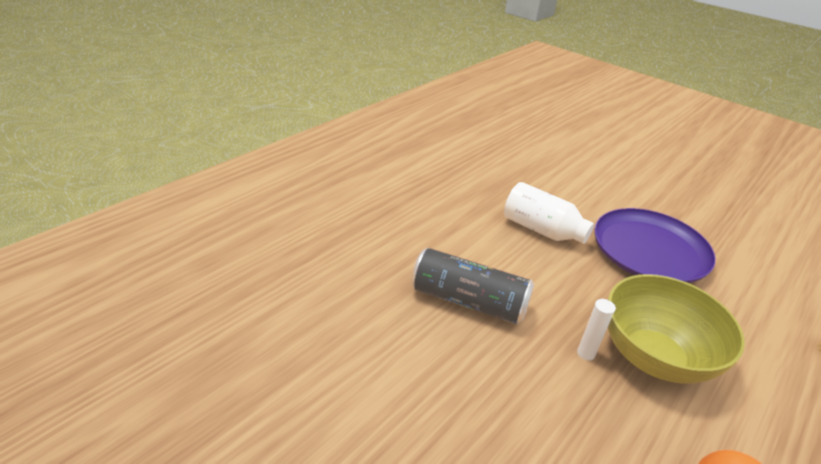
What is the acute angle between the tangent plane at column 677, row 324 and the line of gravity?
Roughly 49 deg.
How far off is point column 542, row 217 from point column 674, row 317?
Roughly 0.20 m.
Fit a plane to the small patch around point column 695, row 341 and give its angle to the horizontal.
Roughly 40 deg.
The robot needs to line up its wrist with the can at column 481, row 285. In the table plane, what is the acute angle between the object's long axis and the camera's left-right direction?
Roughly 23 deg.
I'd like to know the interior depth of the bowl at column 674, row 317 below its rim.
Roughly 0.05 m.
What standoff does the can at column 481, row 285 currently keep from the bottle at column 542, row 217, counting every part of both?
Roughly 0.12 m.
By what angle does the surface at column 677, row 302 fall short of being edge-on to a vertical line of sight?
Roughly 26 deg.
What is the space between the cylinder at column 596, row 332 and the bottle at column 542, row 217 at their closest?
Roughly 0.16 m.
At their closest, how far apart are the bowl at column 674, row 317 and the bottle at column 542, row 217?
Roughly 0.11 m.
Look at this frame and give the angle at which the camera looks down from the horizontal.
Roughly 38 deg.
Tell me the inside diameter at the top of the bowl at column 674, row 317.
Roughly 0.13 m.
